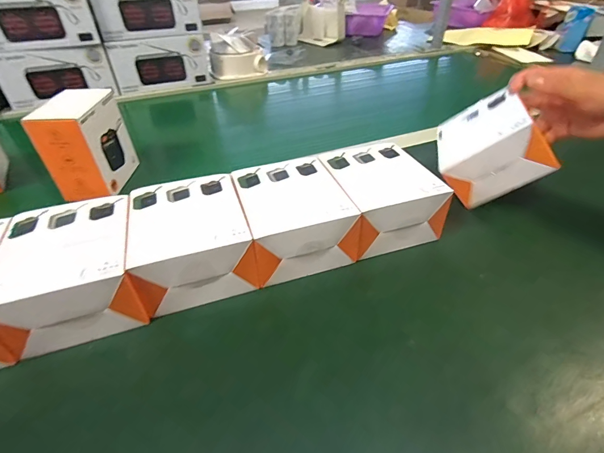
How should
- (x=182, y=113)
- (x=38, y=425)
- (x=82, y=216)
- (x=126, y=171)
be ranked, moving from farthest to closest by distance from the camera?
(x=182, y=113), (x=126, y=171), (x=82, y=216), (x=38, y=425)

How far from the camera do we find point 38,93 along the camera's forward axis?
0.654m

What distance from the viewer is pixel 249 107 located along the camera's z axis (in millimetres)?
859

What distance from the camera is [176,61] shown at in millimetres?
720

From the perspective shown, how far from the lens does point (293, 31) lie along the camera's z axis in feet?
3.274

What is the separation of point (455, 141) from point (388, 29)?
99.2cm

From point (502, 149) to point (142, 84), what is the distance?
2.278 feet

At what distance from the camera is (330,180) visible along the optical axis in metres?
0.343

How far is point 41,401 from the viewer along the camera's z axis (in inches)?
9.53

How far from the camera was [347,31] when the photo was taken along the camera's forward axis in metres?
1.092

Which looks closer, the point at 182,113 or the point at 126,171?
the point at 126,171

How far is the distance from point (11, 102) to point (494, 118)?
2.695ft

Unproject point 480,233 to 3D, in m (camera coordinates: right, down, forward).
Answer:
(0.199, 0.008, 0.380)

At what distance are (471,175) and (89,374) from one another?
1.330 feet

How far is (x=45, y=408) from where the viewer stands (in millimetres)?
238

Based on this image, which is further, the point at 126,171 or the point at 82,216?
the point at 126,171

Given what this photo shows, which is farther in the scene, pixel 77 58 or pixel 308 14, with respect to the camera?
pixel 308 14

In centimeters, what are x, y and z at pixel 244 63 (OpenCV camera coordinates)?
(-13.3, -38.0, 79.4)

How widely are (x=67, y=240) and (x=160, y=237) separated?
0.241 feet

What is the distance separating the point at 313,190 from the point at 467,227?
18.9 centimetres

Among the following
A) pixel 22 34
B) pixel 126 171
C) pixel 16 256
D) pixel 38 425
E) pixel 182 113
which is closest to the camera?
pixel 38 425

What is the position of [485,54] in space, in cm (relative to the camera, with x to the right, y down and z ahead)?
(51.3, -48.3, 95.4)

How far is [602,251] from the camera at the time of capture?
13.65 inches
